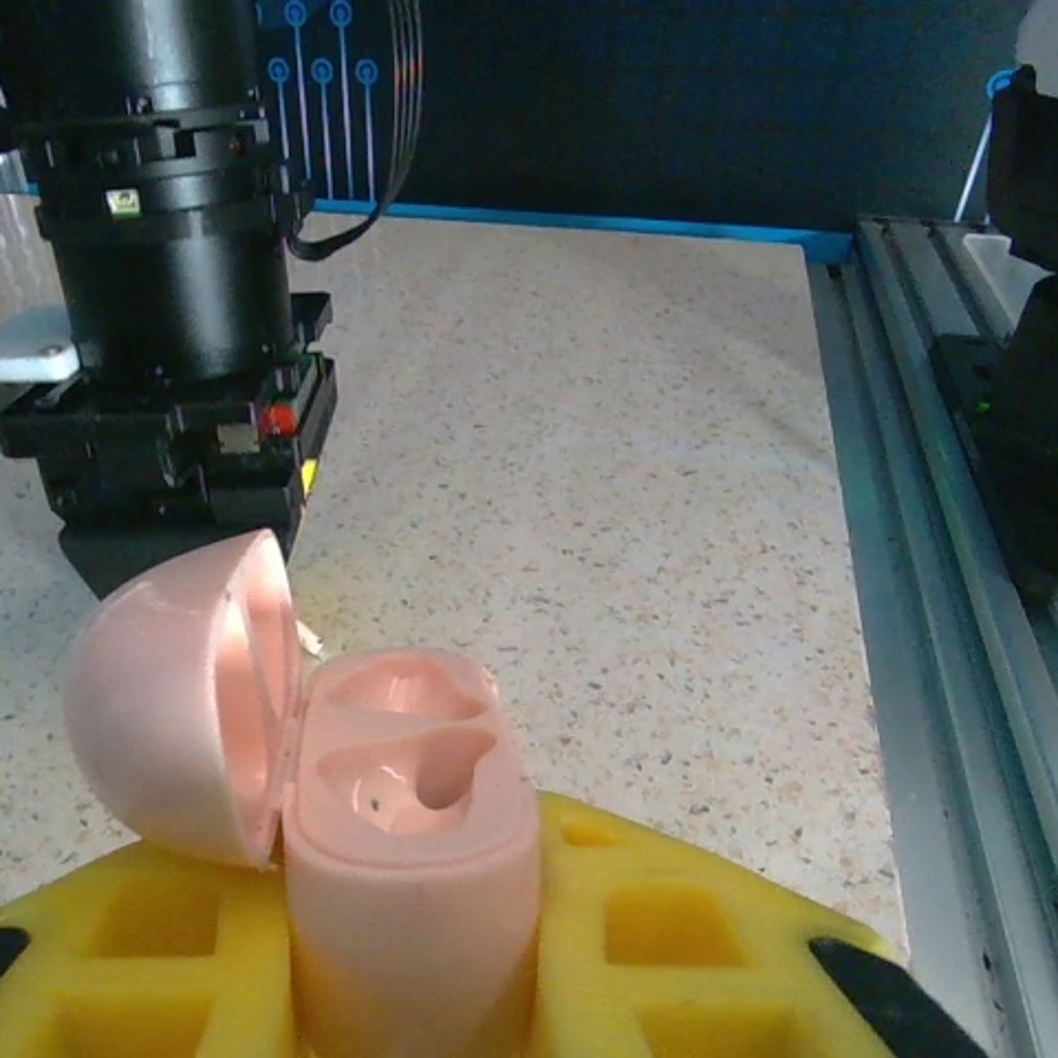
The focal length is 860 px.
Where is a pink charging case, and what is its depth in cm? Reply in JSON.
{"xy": [404, 884], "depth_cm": 5.7}
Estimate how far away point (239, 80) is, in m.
0.188
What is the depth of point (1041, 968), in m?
0.193
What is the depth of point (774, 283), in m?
0.511
